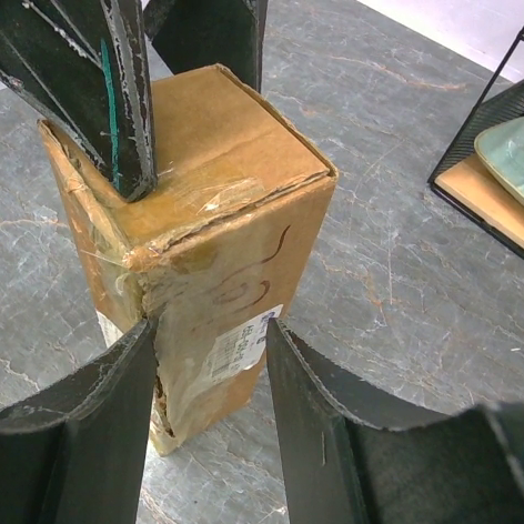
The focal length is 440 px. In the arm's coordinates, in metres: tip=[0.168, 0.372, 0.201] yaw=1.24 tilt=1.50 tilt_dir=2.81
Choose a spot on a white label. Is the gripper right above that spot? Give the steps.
White label: at (238, 349)
Where the gripper would land: (209, 457)
Error right in the picture ≈ 0.012 m
Error up in the picture ≈ 0.017 m
Picture right, in the arm's axes = (cos(yaw), sin(yaw)) = (cos(1.24), sin(1.24)) = (0.325, 0.946)
Picture up, in the arm's axes = (-sin(yaw), cos(yaw)) = (-0.946, 0.325)
Move = error right · picture right + error up · picture up = 0.012 · (0.325, 0.946) + 0.017 · (-0.946, 0.325) = (-0.012, 0.017) m
Target = tip + move = (0.168, 0.372) + (-0.012, 0.017) = (0.156, 0.389) m
Distance to move = √((-0.012)² + 0.017²) = 0.021 m
Lined up (within 0.02 m)? 0.021 ≥ 0.02, so no
